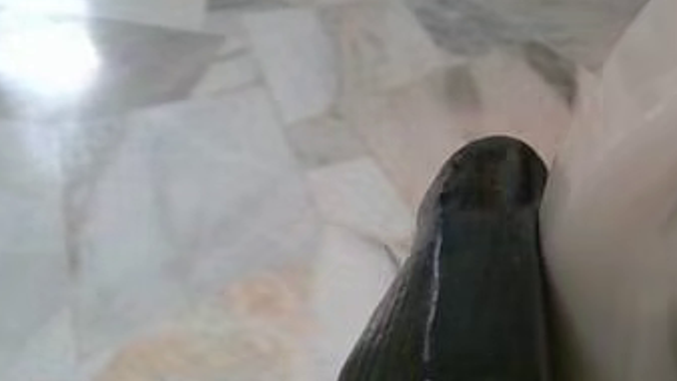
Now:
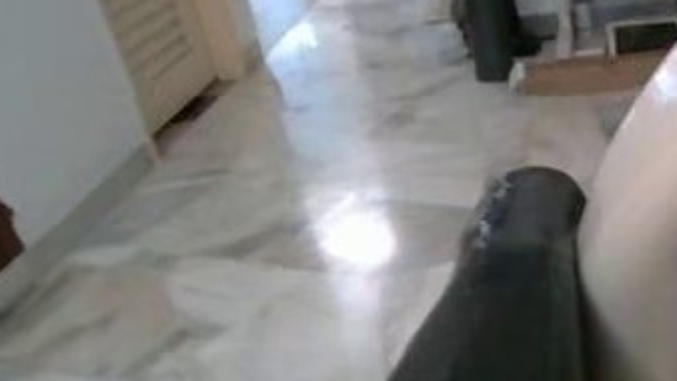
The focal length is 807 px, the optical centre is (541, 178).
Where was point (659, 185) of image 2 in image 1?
moved
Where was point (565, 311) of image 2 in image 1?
on the gripper
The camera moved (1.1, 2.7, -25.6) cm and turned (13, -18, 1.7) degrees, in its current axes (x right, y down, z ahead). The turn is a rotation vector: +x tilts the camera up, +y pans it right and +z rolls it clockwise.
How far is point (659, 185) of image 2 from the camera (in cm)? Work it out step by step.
In image 1: it moved, so can't triangulate
Depth by eye ≈ 6.4 cm
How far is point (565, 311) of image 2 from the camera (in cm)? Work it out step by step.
In image 1: it moves with the camera, so can't triangulate
Depth by eye ≈ 6.8 cm
